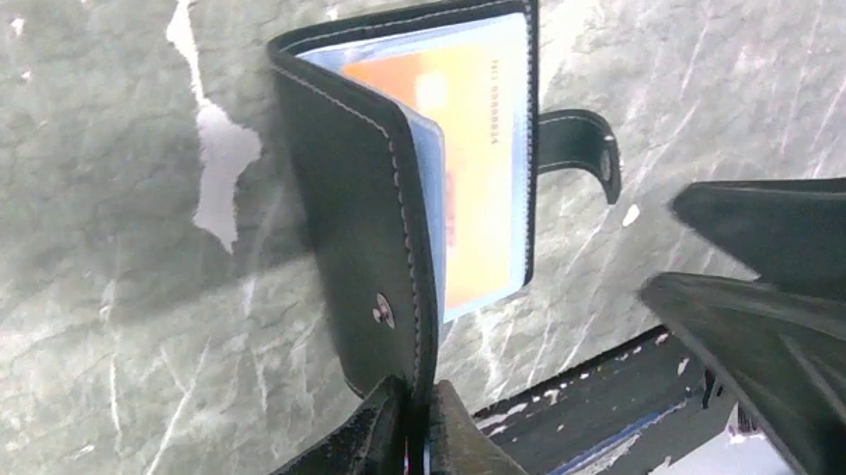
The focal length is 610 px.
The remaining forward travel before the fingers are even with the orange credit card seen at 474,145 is 74 millimetres.
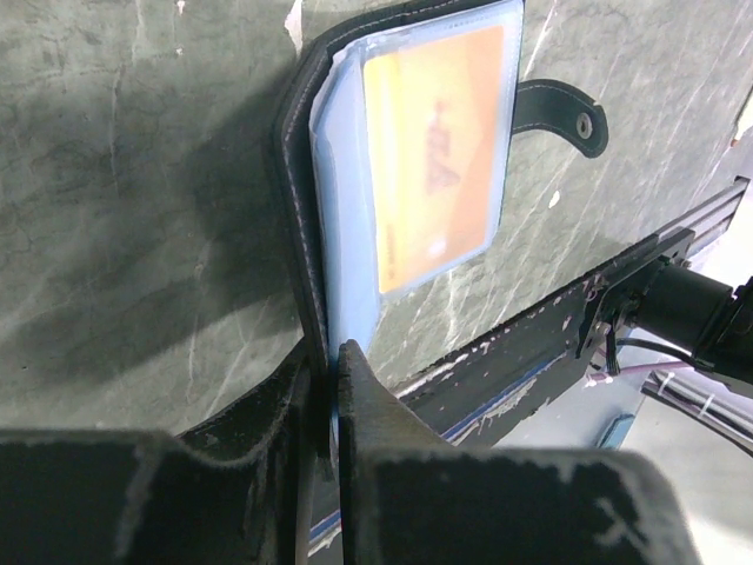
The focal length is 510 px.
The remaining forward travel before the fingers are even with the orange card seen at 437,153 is 66 millimetres.
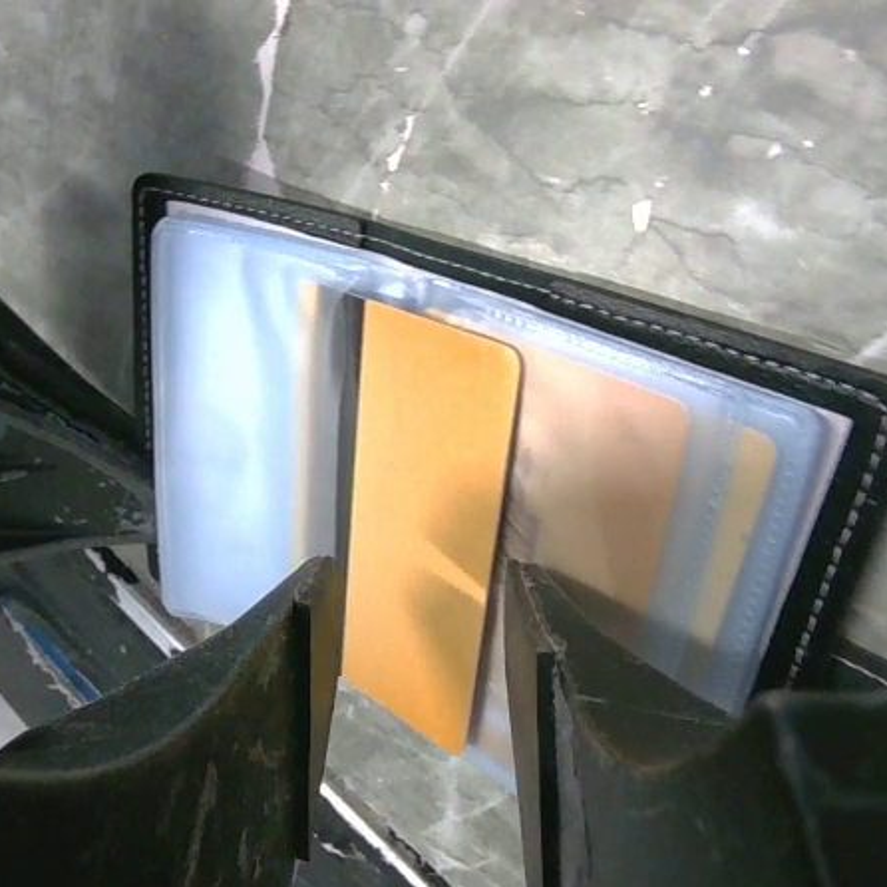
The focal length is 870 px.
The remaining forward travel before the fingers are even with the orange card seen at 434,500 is 20 millimetres.
